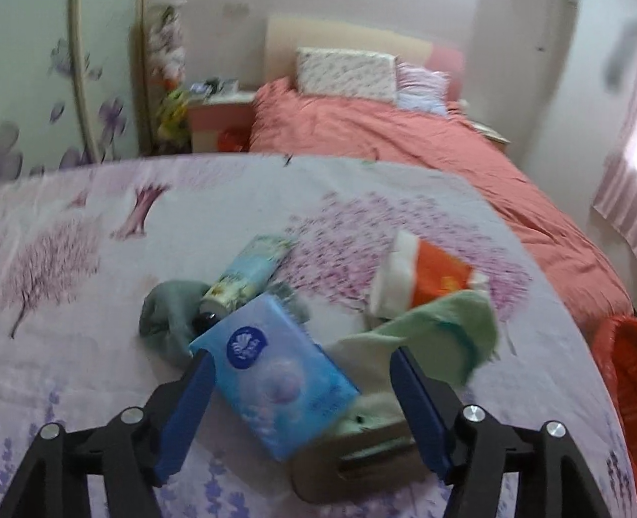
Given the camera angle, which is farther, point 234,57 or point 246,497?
point 234,57

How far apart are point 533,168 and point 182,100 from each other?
10.373 feet

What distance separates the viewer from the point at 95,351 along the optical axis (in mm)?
154

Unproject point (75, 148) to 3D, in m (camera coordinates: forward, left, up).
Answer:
(1.073, 1.165, 0.564)

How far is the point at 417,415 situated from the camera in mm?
84

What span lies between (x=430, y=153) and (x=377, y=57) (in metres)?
0.990

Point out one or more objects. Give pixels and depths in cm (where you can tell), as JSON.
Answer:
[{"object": "brown tape roll", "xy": [356, 463], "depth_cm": 11.5}, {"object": "grey cloth", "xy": [171, 318], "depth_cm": 15.5}, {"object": "desk", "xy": [31, 353]}, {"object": "pale green cloth", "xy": [436, 333], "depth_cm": 16.2}, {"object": "orange-and-white wrapper", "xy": [426, 273], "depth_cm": 19.3}, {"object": "printed tube", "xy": [251, 273], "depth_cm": 19.6}]

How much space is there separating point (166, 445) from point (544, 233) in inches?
49.60

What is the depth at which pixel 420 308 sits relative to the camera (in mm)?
165

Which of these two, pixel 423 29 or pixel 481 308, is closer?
pixel 481 308

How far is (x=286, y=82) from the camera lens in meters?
1.743

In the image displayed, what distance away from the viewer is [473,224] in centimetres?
33.1

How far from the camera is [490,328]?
0.165 m

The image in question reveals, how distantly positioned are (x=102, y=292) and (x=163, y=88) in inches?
82.99

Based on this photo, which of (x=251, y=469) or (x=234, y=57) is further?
(x=234, y=57)

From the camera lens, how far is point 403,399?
97mm

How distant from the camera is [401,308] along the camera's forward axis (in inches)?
6.89

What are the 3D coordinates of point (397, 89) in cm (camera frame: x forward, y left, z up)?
(185.8, -55.9, 118.4)
